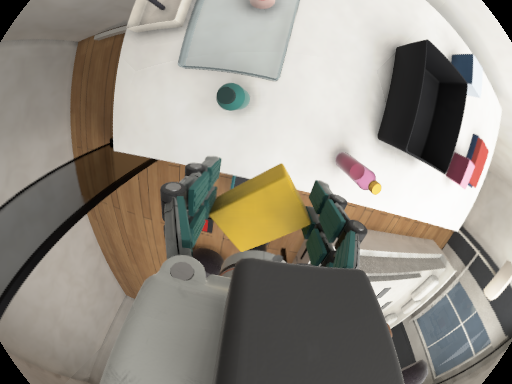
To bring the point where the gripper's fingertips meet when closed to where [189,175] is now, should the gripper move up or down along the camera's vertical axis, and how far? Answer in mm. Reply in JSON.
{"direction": "up", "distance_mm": 18}

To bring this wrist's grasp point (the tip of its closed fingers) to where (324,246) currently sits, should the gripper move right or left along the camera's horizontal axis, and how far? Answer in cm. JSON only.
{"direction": "right", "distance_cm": 4.3}

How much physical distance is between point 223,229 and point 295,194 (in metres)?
0.066

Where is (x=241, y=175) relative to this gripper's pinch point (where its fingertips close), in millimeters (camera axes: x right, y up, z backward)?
(-45, 51, -328)

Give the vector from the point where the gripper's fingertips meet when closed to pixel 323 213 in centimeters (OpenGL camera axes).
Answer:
(4.4, -0.9, 2.5)

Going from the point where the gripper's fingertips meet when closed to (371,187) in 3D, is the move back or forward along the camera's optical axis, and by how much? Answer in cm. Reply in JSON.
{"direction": "forward", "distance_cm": 13.5}

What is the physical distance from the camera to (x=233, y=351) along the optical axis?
1.7 cm

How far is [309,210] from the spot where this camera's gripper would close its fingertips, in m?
0.045

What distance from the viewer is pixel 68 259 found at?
4.915 ft

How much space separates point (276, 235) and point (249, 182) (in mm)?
50

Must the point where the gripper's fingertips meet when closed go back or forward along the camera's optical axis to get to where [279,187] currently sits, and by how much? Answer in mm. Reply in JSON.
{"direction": "back", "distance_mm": 23}

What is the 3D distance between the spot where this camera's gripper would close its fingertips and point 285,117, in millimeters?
320

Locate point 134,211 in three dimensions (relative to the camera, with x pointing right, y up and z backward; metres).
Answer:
(-1.504, -0.241, -1.850)

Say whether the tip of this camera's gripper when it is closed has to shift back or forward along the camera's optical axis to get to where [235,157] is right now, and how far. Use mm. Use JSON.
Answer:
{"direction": "forward", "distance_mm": 305}

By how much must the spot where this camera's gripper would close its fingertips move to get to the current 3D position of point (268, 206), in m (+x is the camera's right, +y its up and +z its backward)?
(0.003, -0.004, 0.015)

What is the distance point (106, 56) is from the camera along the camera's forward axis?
991mm

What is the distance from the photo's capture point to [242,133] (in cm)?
42.5

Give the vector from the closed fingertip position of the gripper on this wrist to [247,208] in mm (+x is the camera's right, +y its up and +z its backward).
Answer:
(-13, -6, 13)

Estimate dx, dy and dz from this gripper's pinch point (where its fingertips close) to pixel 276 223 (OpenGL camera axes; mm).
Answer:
(10, -18, 8)

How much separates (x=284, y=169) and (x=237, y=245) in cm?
7.8
